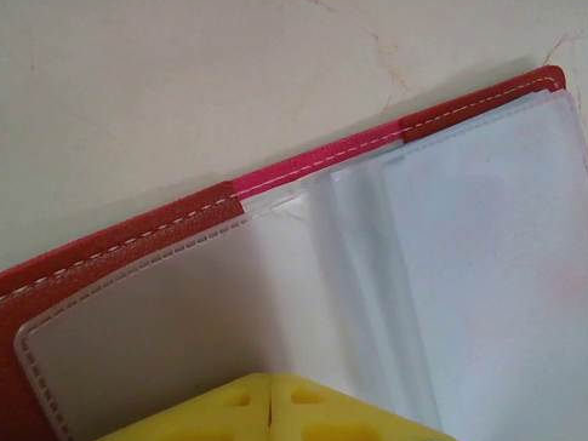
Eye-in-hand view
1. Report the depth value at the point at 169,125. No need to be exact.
roughly 8 centimeters
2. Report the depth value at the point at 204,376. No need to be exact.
roughly 9 centimeters
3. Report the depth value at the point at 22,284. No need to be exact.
roughly 7 centimeters
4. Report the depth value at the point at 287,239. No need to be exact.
roughly 9 centimeters
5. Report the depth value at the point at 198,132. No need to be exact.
roughly 9 centimeters
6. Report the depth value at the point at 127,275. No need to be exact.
roughly 8 centimeters
